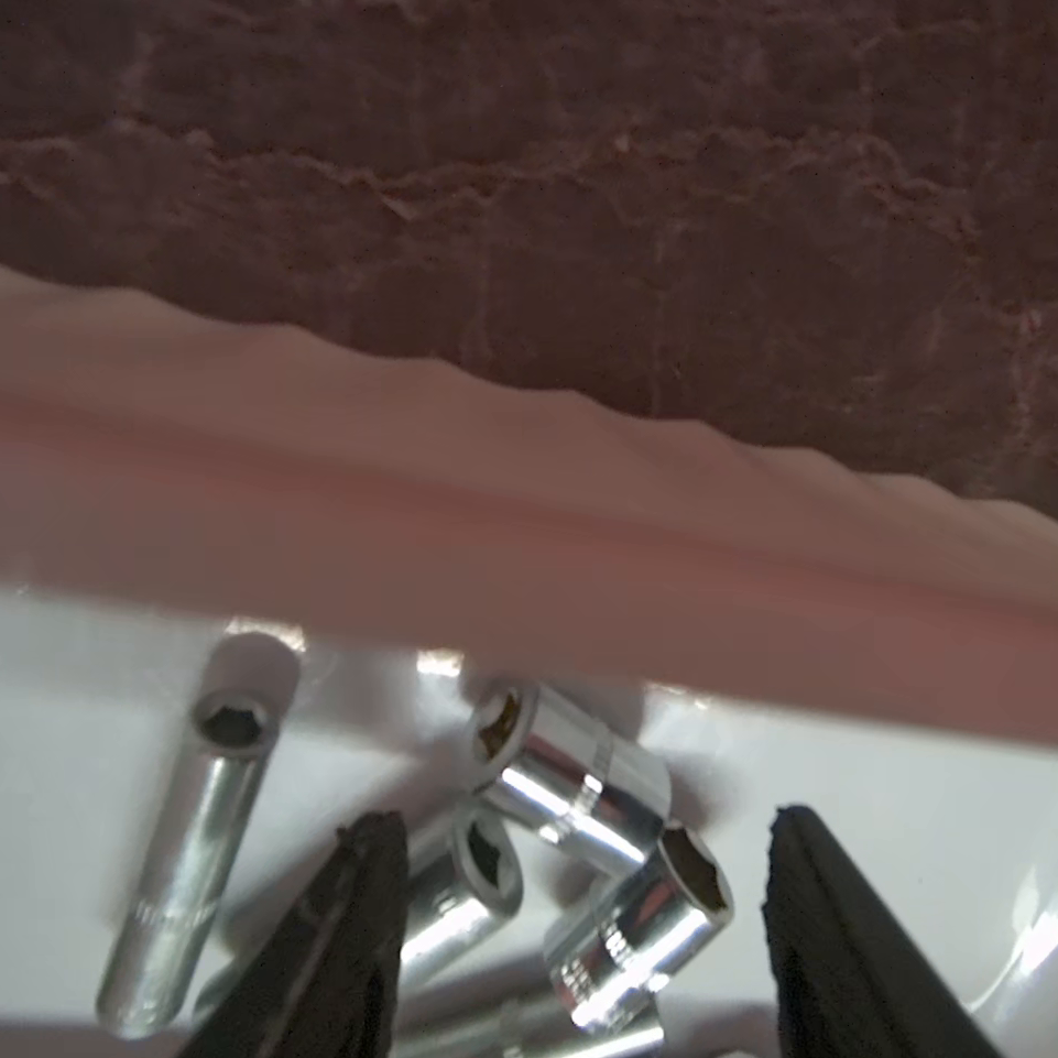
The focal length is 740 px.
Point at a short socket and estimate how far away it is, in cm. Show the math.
Location: (641, 925)
Endpoints: (559, 999), (716, 863)
Size in the image = √((716 - 559)² + (999 - 863)²) = 208 px
Physical size ≈ 3.0 cm
Depth = focal length × physical size / size in the image = 740 × 3.0 / 208 = 10.7 cm
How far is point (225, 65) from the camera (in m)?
0.079
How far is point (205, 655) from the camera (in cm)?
9.8
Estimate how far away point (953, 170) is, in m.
0.093
